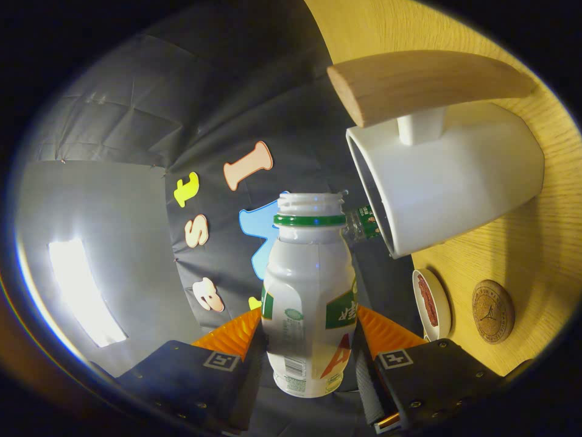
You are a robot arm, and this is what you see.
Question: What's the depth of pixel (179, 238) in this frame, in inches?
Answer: Approximately 48 inches

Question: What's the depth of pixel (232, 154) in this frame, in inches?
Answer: Approximately 42 inches

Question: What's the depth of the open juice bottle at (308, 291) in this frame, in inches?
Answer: Approximately 3 inches

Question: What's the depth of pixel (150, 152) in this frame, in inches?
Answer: Approximately 46 inches

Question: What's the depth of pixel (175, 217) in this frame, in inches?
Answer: Approximately 49 inches

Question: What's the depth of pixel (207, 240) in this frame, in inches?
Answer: Approximately 43 inches

